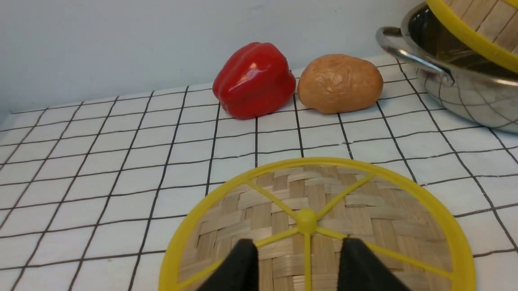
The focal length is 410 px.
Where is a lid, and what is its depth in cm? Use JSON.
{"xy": [303, 203], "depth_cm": 29.1}
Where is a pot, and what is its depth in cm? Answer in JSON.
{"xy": [516, 105], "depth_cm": 33.0}
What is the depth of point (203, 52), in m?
0.529
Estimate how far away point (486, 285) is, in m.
0.261
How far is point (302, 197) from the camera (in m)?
0.298
